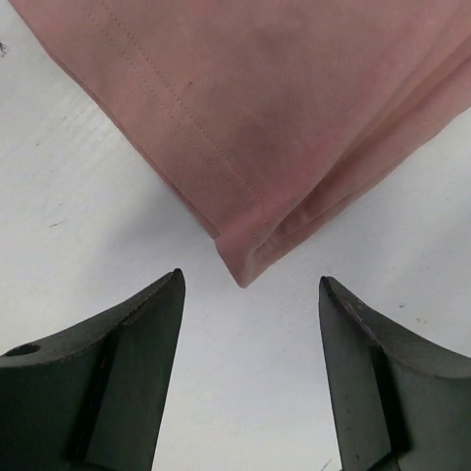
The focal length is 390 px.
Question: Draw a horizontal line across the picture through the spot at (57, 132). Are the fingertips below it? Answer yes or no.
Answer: yes

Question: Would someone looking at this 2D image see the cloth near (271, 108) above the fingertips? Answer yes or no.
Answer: yes

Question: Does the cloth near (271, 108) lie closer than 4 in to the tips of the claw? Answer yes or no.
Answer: yes

